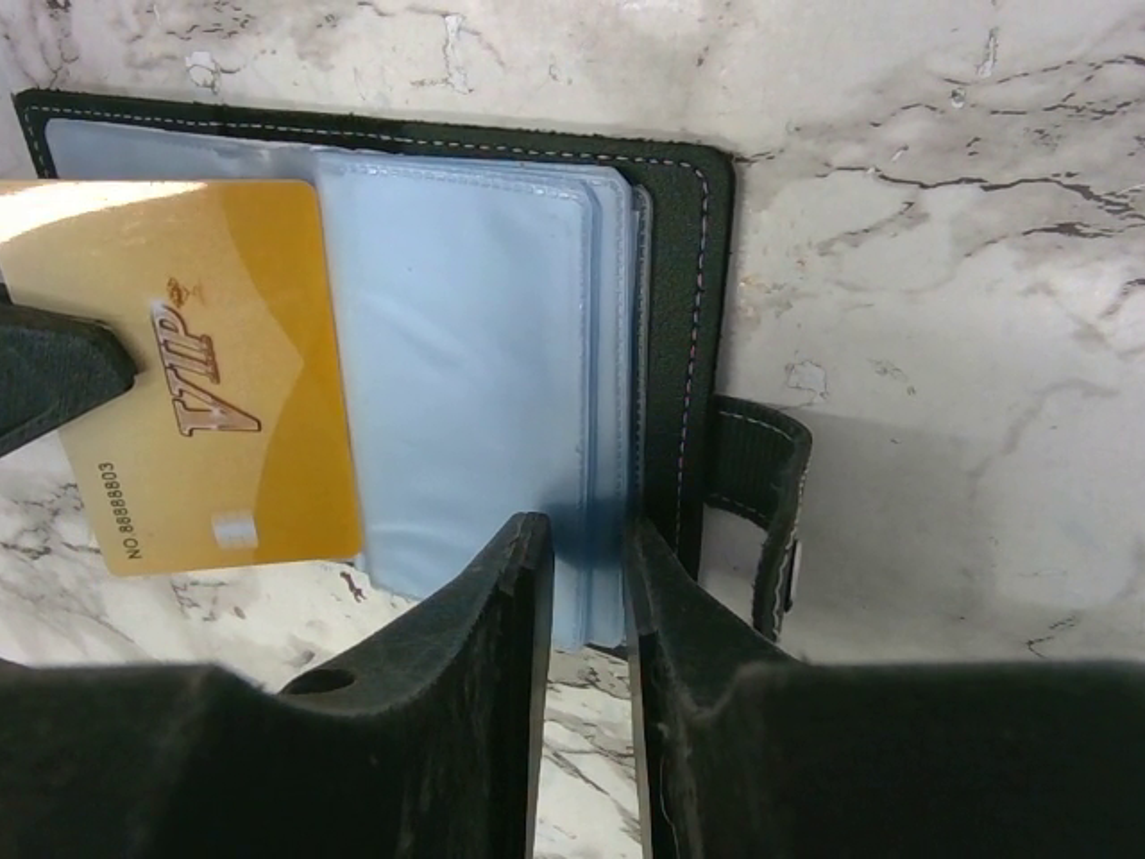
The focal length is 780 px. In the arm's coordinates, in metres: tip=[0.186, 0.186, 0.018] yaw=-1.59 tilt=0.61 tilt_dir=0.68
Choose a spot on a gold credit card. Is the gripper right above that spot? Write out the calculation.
Gold credit card: at (206, 394)
Going straight down, the gripper lands at: (585, 532)
Offset right in the picture ≈ -0.073 m
Offset up in the picture ≈ 0.024 m
Picture right, in the arm's axes = (cos(yaw), sin(yaw)) = (cos(-1.59), sin(-1.59)) = (-0.019, -1.000)
Picture up, in the arm's axes = (-sin(yaw), cos(yaw)) = (1.000, -0.019)
Move = offset right * picture right + offset up * picture up = -0.073 * (-0.019, -1.000) + 0.024 * (1.000, -0.019) = (0.025, 0.073) m
Goal = tip + move = (0.186, 0.186) + (0.025, 0.073) = (0.211, 0.259) m
Length of the move = sqrt(0.025^2 + 0.073^2) = 0.077 m
Lined up (within 0.02 m)? 0.077 >= 0.02, so no
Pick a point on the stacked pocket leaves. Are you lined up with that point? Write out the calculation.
Stacked pocket leaves: at (476, 358)
Going straight down, the gripper lands at: (585, 532)
Offset right in the picture ≈ -0.018 m
Offset up in the picture ≈ 0.034 m
Picture right, in the arm's axes = (cos(yaw), sin(yaw)) = (cos(-1.59), sin(-1.59)) = (-0.019, -1.000)
Picture up, in the arm's axes = (-sin(yaw), cos(yaw)) = (1.000, -0.019)
Move = offset right * picture right + offset up * picture up = -0.018 * (-0.019, -1.000) + 0.034 * (1.000, -0.019) = (0.034, 0.017) m
Goal = tip + move = (0.186, 0.186) + (0.034, 0.017) = (0.220, 0.203) m
Length of the move = sqrt(0.034^2 + 0.017^2) = 0.038 m
Lined up (within 0.02 m)? 0.038 >= 0.02, so no
